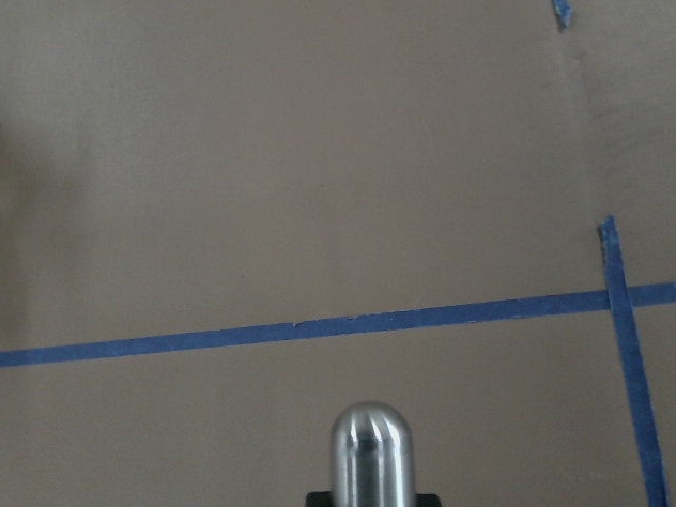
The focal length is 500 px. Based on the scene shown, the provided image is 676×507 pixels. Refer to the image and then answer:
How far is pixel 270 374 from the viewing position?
0.912 feet

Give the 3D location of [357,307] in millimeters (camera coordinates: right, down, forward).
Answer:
(11, 30, 273)

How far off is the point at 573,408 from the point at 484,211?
107mm

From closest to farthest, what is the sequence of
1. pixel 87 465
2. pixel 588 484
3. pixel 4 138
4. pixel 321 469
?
1. pixel 588 484
2. pixel 321 469
3. pixel 87 465
4. pixel 4 138

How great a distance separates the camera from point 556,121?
265mm

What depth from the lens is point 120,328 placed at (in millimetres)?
303

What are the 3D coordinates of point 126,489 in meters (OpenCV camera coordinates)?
(-0.122, 0.136, 0.286)

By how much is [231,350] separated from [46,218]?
0.521ft

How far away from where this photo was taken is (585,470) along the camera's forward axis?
0.775 ft

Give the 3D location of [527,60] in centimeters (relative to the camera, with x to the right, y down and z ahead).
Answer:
(10.5, -10.6, 27.4)

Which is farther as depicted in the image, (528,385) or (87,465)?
(87,465)

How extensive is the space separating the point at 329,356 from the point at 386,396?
0.037 m

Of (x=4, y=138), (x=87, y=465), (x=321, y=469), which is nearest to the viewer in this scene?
(x=321, y=469)

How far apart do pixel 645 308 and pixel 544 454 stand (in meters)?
0.086

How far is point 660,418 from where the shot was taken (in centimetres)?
23.3

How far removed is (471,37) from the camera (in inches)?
11.15

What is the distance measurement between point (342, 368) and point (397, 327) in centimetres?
3.7

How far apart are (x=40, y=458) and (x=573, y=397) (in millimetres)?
307

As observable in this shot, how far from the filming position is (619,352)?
0.241 metres

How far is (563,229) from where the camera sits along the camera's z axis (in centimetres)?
25.6

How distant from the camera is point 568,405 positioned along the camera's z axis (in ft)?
0.795

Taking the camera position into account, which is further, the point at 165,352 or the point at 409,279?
the point at 165,352

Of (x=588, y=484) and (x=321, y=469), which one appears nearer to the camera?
(x=588, y=484)
